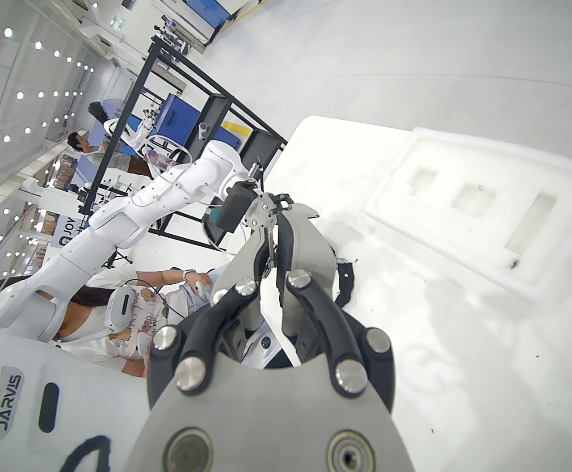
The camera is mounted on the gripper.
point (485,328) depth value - 29.6 cm
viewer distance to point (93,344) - 67.2 cm
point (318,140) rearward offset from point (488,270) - 37.4 cm
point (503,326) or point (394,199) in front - Point (503,326)
